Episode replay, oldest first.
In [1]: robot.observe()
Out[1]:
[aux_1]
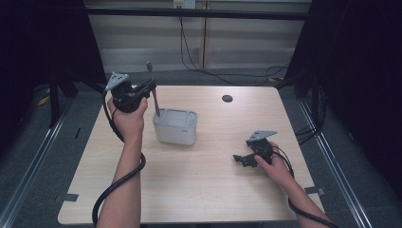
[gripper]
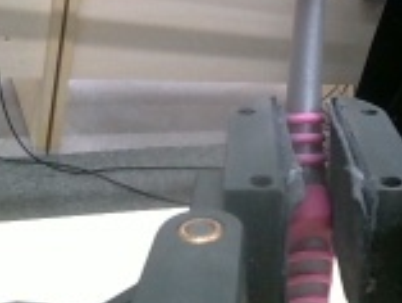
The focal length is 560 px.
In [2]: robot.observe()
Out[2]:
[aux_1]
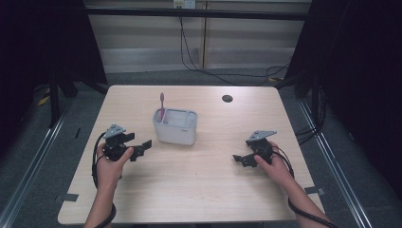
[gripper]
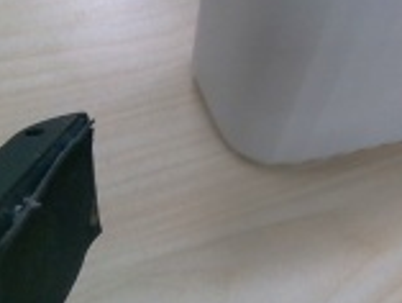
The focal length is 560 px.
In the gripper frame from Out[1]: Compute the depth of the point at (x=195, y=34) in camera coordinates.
1.63 m.

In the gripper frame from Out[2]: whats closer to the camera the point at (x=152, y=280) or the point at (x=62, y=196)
I'd say the point at (x=62, y=196).

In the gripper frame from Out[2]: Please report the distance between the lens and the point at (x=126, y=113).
About 0.21 m from the camera.

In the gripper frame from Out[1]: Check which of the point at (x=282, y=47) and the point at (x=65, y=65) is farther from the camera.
The point at (x=282, y=47).

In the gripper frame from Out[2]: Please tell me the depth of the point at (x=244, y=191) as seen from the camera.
0.20 m from the camera.

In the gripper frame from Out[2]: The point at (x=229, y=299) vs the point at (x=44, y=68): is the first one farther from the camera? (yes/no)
no

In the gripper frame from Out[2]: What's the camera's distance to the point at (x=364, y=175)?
Estimated at 0.21 m.

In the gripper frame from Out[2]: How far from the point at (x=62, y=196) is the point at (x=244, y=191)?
0.12 m or so.

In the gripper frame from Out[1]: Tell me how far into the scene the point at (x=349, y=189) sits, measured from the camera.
I'd estimate 0.08 m.

